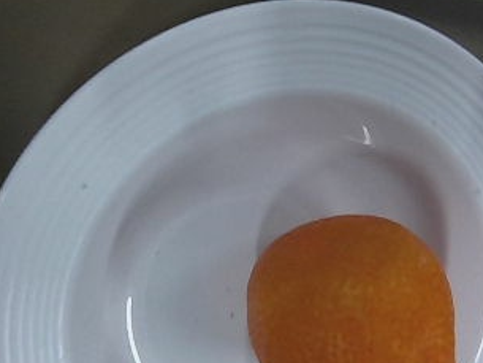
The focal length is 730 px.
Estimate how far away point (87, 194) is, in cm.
24.1
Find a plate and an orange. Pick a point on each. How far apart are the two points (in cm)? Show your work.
Plate: at (254, 121), depth ≈ 26.0 cm
Orange: at (352, 338), depth ≈ 23.7 cm
Difference across the image ≈ 7.9 cm
Depth difference = 26.0 - 23.7 = 2.3 cm
Distance = sqrt(difference across the image^2 + depth difference^2) = sqrt(7.9^2 + 2.3^2) = 8.2 cm
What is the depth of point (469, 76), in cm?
27.8
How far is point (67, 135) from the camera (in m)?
0.232
